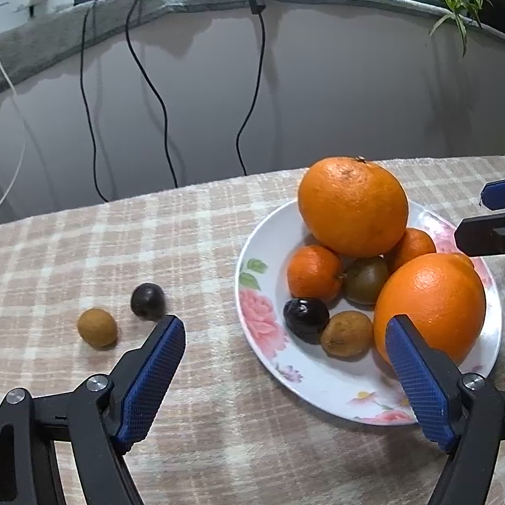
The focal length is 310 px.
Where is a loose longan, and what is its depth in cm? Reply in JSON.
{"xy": [97, 328], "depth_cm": 16.4}
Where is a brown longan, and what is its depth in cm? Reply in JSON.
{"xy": [345, 333], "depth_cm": 16.4}
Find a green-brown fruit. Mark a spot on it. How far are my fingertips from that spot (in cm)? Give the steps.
Where the fingertips would meet: at (285, 317), depth ≈ 13.1 cm
Green-brown fruit: at (367, 280), depth ≈ 19.0 cm
Ahead = object depth - fingertip depth = 19.0 - 13.1 = 5.9 cm
Right of the fingertips ≈ 5.1 cm
Down from the fingertips ≈ -0.7 cm
Straight-line distance = √(ahead² + right² + down²) = √(5.9² + 5.1² + (-0.7)²) = 7.8 cm
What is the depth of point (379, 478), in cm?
12.6
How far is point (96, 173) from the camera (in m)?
0.425
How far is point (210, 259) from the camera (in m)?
0.233
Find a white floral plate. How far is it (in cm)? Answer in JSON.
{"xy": [261, 329], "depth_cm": 16.3}
